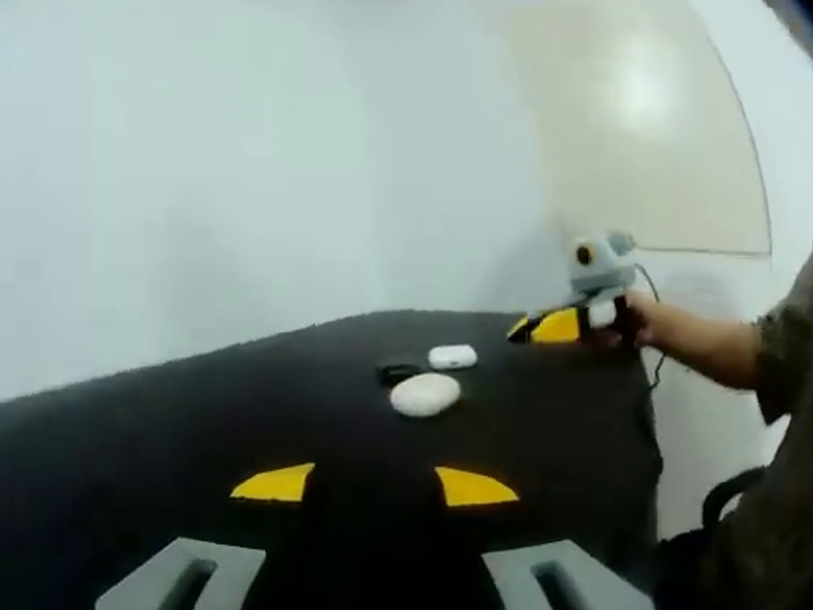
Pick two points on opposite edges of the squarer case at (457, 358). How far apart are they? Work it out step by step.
True size ≈ 5.9 cm
Edge pixels: (428, 358), (476, 358)
Apparent size = 476 - 428 = 48 px
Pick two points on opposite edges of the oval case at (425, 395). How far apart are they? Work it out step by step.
True size ≈ 6.3 cm
Edge pixels: (389, 395), (461, 395)
Apparent size = 461 - 389 = 72 px
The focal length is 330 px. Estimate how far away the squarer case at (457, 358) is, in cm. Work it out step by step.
Distance = focal length * true size / apparent size = 330 * 5.9 / 48 = 40.6 cm
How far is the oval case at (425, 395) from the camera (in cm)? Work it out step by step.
Distance = focal length * true size / apparent size = 330 * 6.3 / 72 = 28.9 cm
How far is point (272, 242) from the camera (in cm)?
70.2
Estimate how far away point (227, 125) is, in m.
0.585
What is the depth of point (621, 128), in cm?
47.7
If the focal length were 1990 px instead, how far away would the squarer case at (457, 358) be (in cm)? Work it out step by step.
Distance = focal length * true size / apparent size = 1990 * 5.9 / 48 = 244.6 cm
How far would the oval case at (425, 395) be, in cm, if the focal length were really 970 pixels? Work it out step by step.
Distance = focal length * true size / apparent size = 970 * 6.3 / 72 = 84.9 cm
